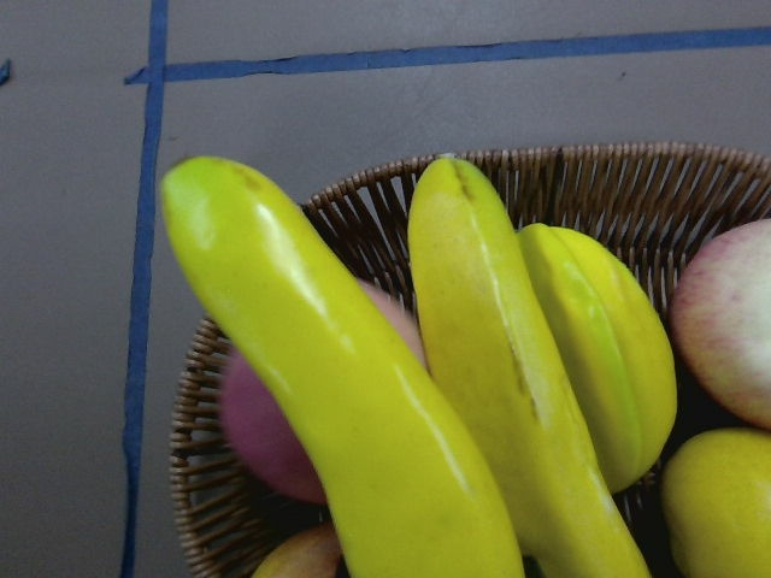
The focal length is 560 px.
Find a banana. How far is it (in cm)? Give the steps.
Position in the image: (416, 502)
Edge pixels: (282, 408), (402, 341)
Apparent size = √((402 - 282)² + (408 - 341)²) = 137 px
True size ≈ 3.2 cm
Depth = focal length × true size / apparent size = 560 × 3.2 / 137 = 13.1 cm
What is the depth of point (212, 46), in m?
0.30
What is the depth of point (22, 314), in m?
0.28
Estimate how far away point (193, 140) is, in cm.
29.1
